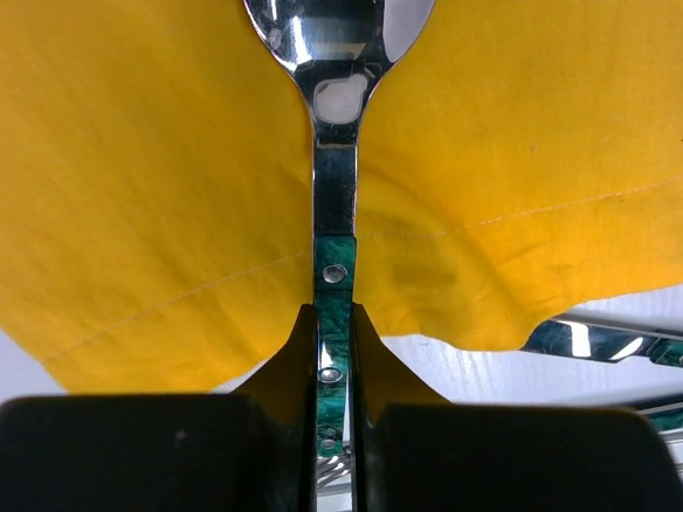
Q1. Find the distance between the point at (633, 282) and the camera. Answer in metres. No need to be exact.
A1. Its depth is about 0.15 metres.

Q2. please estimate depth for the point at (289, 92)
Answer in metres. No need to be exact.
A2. Around 0.11 metres.

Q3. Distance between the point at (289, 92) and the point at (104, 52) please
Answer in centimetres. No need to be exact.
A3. It comes to 4 centimetres.

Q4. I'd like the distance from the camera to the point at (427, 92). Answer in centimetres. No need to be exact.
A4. The depth is 11 centimetres.

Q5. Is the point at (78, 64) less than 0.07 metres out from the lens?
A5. no

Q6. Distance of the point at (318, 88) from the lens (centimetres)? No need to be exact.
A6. Maybe 10 centimetres.

